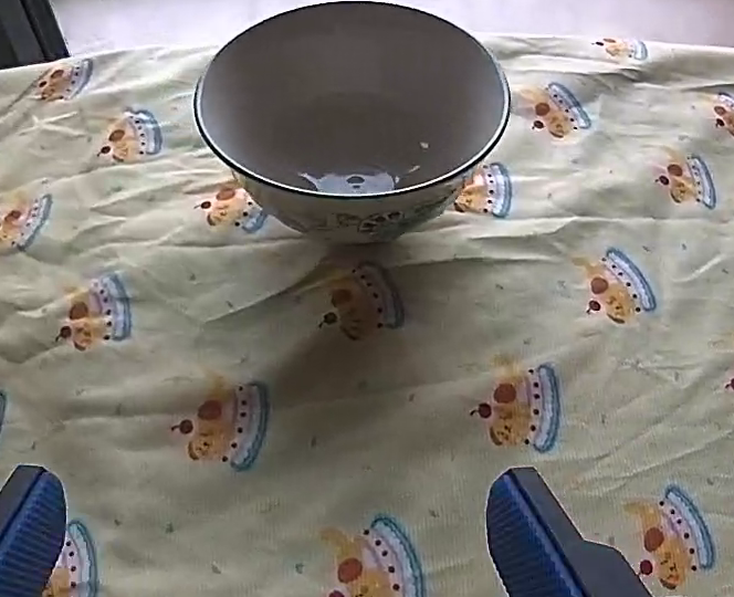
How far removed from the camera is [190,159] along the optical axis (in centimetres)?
34.4

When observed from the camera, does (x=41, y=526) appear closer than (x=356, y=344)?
Yes

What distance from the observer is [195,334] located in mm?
284

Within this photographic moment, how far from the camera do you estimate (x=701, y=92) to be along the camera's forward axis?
1.231 feet

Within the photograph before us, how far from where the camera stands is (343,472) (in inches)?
9.89

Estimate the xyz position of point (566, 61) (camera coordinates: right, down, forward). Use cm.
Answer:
(12.3, -14.1, 38.2)

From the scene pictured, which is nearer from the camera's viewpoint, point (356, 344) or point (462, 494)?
point (462, 494)

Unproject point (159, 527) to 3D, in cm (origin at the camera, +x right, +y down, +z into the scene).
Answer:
(-7.6, 8.6, 23.6)

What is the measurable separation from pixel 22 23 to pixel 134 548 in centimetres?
51.5

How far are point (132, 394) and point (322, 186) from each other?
12.2cm

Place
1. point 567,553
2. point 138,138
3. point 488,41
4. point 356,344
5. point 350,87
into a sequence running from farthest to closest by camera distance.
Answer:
point 488,41 → point 138,138 → point 350,87 → point 356,344 → point 567,553

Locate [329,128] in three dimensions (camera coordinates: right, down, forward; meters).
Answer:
(-0.016, -0.078, 0.308)

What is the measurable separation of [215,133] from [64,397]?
0.13 metres

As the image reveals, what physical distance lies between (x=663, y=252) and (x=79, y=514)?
28.6 centimetres

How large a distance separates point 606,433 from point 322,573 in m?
0.12

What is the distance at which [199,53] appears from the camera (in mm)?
394

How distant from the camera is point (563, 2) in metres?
0.58

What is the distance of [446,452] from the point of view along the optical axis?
25.5cm

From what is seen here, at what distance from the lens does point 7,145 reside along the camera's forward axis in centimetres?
35.6

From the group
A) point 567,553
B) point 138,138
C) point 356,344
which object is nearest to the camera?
point 567,553

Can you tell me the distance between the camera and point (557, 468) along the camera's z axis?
253mm

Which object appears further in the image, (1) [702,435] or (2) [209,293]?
(2) [209,293]

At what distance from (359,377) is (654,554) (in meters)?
0.14
